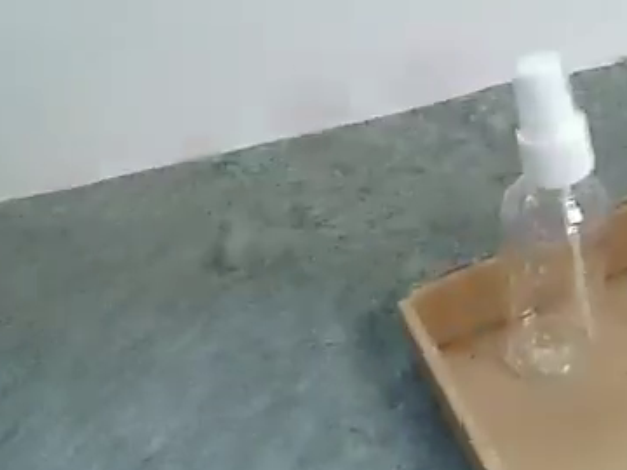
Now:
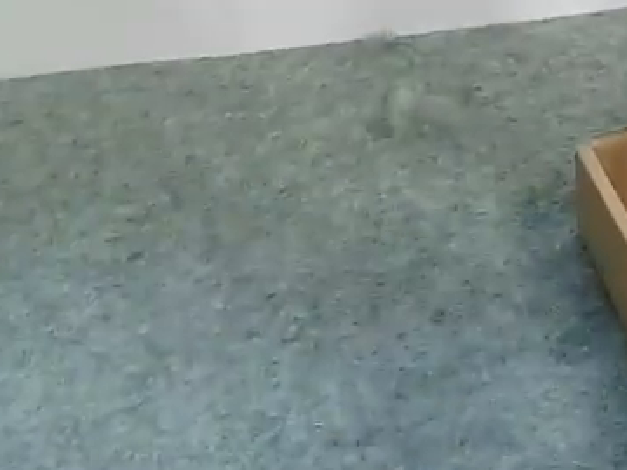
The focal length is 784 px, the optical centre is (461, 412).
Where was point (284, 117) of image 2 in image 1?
[131, 257]
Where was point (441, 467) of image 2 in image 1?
out of view
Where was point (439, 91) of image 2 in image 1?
[274, 213]
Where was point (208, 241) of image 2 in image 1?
[77, 404]
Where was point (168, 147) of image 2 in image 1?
[21, 304]
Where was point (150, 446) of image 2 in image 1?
out of view
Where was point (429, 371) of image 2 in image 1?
out of view
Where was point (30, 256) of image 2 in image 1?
out of view
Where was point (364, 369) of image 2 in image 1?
out of view
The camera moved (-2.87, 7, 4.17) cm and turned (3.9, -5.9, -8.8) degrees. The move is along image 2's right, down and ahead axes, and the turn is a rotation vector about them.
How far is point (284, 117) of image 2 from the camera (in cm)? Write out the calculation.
In image 1: (131, 257)
Lens distortion: small
With the camera's turn undone = (131, 257) rotated by (-3.9, 5.9, 8.8) degrees = (248, 276)
Shift in y = 276 - 117 = 159 px
Pixels from centre = 276 - 412 = -136 px
Depth = (focal length · move down - pixels from centre · move ahead) / shift = (784 · 7 - (-136) · 4.17) / 159 = (5488 - (-567.12)) / 159 = 6055.12 / 159 = 38.1 cm
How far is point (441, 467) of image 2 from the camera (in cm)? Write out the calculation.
In image 1: out of view, so can't triangulate
Estimated depth ≈ 25.6 cm
